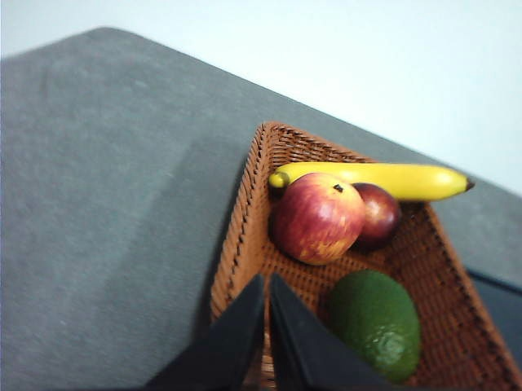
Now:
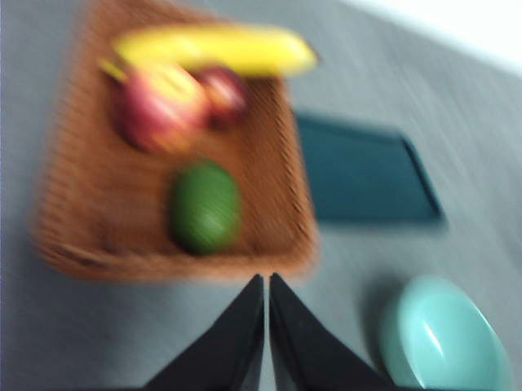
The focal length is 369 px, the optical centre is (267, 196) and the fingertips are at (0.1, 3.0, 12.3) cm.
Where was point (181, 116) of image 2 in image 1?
[340, 218]
